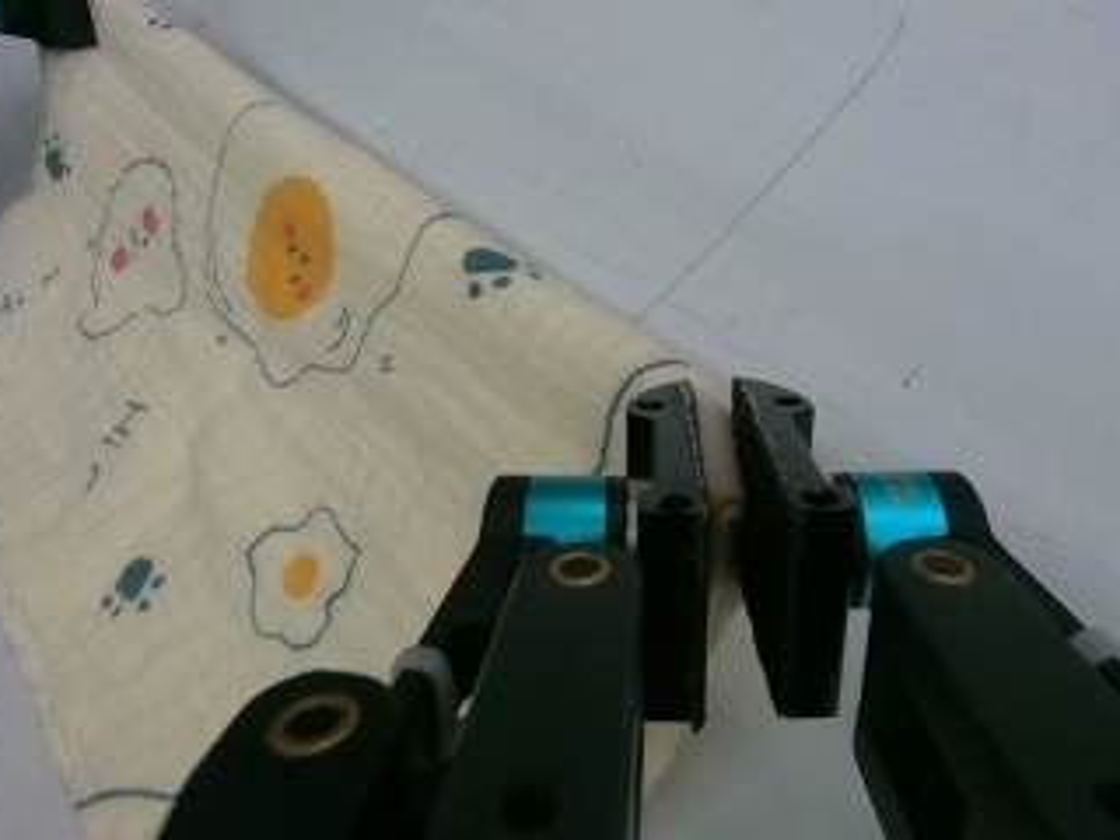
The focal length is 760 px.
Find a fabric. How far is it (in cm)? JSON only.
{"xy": [250, 362], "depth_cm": 20.0}
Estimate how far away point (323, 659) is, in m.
0.148
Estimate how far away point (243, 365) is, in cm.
20.1
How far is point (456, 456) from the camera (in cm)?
15.9
